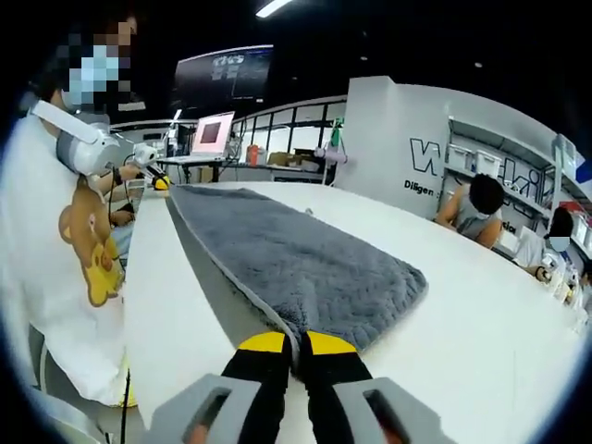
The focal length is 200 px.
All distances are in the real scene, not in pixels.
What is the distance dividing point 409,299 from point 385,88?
3268mm

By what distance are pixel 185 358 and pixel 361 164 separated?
304.6 cm

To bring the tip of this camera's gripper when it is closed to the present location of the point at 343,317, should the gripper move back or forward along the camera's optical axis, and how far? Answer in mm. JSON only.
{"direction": "forward", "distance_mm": 50}

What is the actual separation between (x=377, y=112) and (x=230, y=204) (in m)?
2.922

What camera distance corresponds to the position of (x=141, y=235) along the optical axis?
301 mm

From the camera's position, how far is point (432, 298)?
245mm

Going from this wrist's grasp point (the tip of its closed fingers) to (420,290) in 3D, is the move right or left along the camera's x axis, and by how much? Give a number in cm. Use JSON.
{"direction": "right", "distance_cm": 16.4}

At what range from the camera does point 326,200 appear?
2.653 ft

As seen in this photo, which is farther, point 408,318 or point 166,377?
point 408,318

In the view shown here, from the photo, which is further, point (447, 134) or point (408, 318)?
point (447, 134)

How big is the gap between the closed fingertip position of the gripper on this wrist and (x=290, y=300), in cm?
6.8

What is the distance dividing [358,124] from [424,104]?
112.5 cm

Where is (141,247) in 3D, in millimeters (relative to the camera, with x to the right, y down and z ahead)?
(-273, 16, 262)

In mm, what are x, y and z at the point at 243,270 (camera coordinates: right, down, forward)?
(-66, 40, 233)

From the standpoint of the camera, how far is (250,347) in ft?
0.278

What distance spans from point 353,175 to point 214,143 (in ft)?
7.896

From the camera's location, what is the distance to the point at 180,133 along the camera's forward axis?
290.5cm

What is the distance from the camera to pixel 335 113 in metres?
3.320

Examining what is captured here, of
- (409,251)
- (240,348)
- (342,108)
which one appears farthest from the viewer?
(342,108)

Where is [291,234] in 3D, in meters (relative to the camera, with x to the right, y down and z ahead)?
(-0.009, -0.007, 0.361)

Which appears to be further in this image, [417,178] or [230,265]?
[417,178]

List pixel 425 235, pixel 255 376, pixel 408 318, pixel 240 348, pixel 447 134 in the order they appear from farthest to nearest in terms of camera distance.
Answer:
pixel 447 134, pixel 425 235, pixel 408 318, pixel 240 348, pixel 255 376

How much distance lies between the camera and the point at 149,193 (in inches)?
24.18

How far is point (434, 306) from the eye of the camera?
22.5 centimetres

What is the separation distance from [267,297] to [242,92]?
956mm

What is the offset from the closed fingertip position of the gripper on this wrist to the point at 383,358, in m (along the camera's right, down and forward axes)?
(0.073, 0.062, 0.022)

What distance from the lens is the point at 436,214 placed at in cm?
204.0
